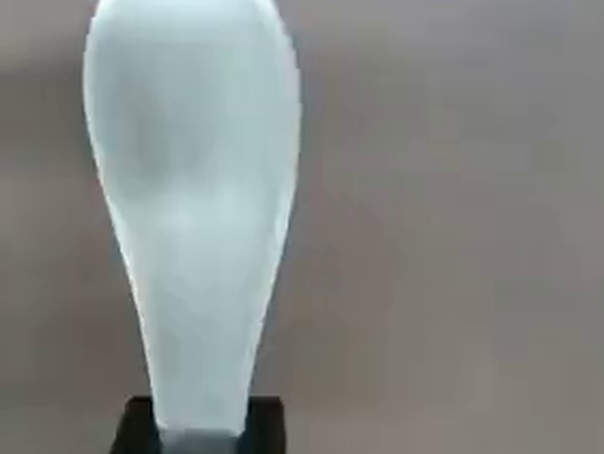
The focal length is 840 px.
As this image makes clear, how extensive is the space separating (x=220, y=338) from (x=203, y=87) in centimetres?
4.3

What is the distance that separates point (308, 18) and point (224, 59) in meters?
0.101

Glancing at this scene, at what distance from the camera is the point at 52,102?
0.244 m

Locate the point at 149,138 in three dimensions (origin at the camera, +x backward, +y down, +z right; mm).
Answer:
(-141, -15, -26)

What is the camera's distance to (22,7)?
0.773 feet

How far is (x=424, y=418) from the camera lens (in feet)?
0.889

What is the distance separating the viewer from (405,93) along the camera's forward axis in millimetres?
241

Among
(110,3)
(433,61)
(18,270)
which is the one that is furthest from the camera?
(18,270)

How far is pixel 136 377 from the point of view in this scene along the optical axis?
0.269 metres

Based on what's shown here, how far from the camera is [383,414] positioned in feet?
0.888

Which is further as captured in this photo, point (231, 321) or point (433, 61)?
point (433, 61)

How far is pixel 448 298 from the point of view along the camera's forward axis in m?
0.259

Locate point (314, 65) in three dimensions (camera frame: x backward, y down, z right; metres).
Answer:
(-0.239, -0.047, 0.004)

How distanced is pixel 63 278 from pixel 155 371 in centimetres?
12.4

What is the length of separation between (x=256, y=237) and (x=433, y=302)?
0.408ft

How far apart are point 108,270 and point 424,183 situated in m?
0.100

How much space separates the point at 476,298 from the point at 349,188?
5.2 centimetres

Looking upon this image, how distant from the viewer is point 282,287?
25.9cm

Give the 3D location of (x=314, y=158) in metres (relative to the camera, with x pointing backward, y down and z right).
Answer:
(-0.247, -0.021, 0.004)

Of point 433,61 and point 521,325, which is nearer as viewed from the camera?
point 433,61

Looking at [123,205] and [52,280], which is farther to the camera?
[52,280]

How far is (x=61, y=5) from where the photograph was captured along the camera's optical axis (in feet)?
0.772

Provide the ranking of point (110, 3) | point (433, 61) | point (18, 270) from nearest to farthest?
point (110, 3) → point (433, 61) → point (18, 270)
